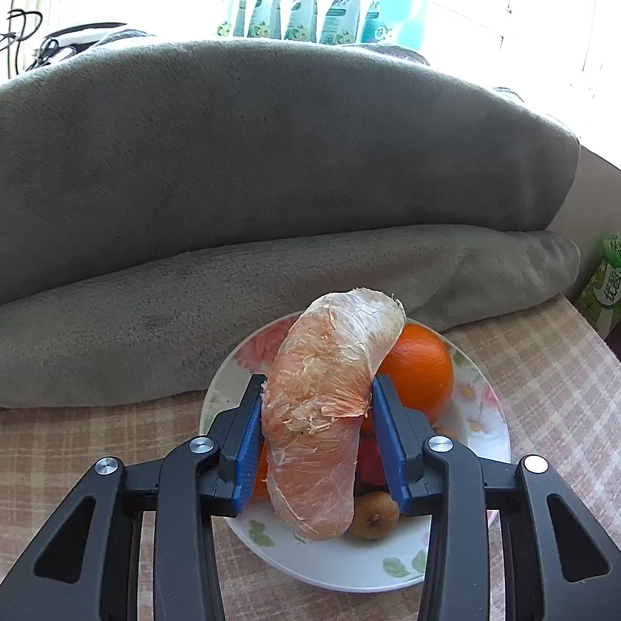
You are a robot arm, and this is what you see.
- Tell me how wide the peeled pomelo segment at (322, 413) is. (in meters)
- ~0.033 m
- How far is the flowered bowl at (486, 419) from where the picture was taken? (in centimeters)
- ~17.7 cm
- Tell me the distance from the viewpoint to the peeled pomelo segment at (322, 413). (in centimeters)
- ~9.5 cm
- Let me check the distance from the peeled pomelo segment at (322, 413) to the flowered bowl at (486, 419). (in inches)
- ~5.5 in
